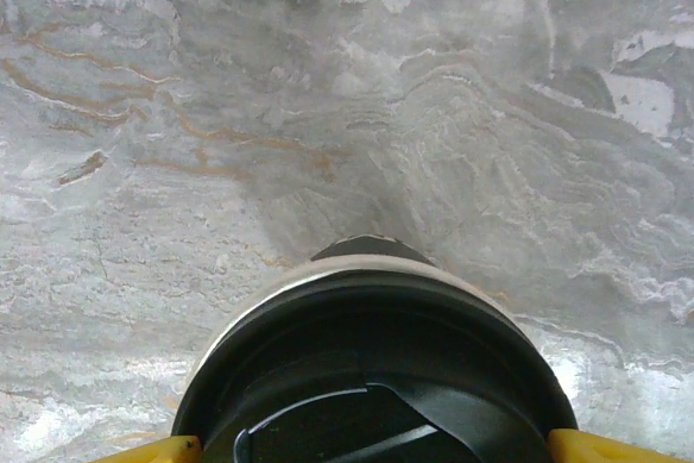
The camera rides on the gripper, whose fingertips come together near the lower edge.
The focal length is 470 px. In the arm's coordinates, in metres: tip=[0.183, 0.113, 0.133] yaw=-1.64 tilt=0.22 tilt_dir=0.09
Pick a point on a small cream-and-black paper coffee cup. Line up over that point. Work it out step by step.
Small cream-and-black paper coffee cup: at (367, 354)
Spot straight below the gripper: (374, 457)
Offset right in the image ≈ -0.001 m
Offset up in the image ≈ 0.025 m
Image right, in the arm's axes = (cos(yaw), sin(yaw)) = (cos(-1.64), sin(-1.64)) = (-0.069, -0.998)
Image up, in the arm's axes = (-sin(yaw), cos(yaw)) = (0.998, -0.069)
Move = offset right × image right + offset up × image up = -0.001 × (-0.069, -0.998) + 0.025 × (0.998, -0.069) = (0.025, -0.001) m
New position = tip + move = (0.183, 0.113) + (0.025, -0.001) = (0.208, 0.112) m
Distance to move = √(0.025² + (-0.001)²) = 0.025 m
Lined up before the move (within 0.02 m)? 0.025 ≥ 0.02, so no
